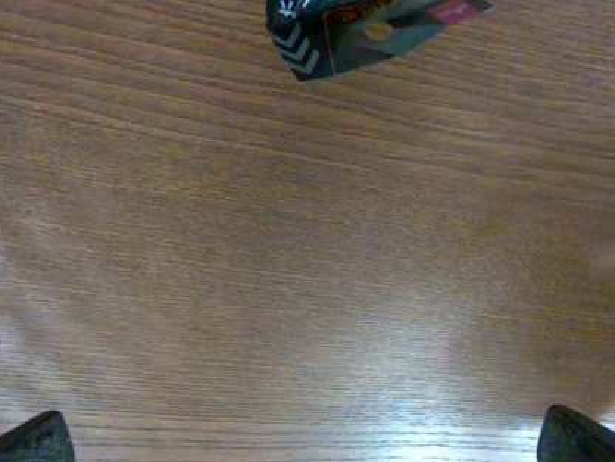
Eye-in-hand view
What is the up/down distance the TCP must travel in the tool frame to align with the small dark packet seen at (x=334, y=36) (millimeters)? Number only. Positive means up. +71
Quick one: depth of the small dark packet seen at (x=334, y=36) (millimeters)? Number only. 172
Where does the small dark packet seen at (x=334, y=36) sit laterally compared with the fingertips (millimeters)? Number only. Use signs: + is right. +10
